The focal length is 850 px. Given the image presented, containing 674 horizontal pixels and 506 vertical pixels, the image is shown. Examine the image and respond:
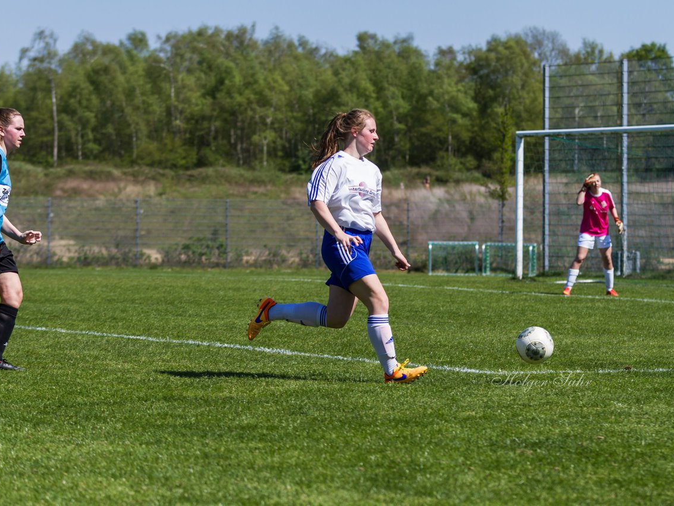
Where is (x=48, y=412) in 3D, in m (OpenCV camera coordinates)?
(-1.69, 0.93, 5.02)

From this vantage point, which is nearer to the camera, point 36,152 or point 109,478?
point 109,478

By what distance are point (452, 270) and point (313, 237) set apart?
7819 millimetres

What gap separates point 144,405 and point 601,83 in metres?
18.4

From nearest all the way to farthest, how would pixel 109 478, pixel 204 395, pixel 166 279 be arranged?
pixel 109 478
pixel 204 395
pixel 166 279

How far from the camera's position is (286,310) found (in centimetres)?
660

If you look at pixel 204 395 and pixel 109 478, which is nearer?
pixel 109 478

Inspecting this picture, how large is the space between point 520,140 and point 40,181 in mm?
47335

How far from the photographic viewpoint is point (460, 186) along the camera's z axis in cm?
5384

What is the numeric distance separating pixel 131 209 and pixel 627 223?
20.8 m

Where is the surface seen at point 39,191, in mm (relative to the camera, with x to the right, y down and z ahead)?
(-19625, -4047, 56717)

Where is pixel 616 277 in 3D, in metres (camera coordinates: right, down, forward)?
(6.21, 0.54, 18.82)

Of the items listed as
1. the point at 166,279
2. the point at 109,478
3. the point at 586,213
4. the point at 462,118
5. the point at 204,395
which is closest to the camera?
the point at 109,478

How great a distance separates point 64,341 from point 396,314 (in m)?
4.20

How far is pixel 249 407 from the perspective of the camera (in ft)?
16.5

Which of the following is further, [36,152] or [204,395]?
[36,152]

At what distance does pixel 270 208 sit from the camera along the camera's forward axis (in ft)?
97.8

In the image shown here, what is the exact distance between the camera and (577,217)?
21.0m

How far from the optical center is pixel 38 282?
55.9ft

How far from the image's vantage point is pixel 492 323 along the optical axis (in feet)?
32.1

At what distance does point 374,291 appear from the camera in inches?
230

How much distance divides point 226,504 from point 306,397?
6.79 feet

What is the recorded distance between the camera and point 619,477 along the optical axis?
353cm
